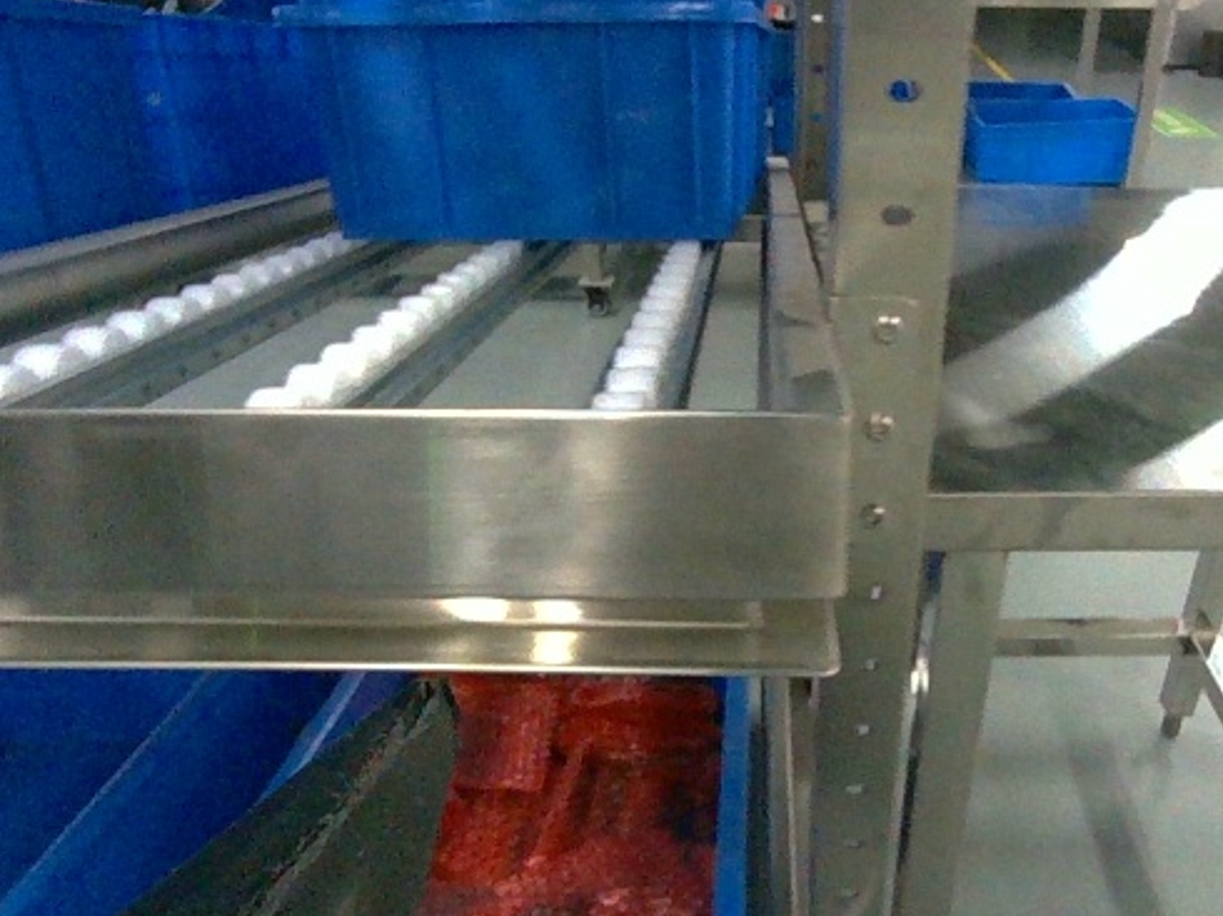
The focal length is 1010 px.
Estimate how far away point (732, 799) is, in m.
0.72
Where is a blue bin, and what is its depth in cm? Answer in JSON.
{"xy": [173, 745], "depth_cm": 81.2}
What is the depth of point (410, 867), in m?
0.09
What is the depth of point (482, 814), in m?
0.82
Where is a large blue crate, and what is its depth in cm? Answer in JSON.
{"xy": [467, 128], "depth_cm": 74.9}
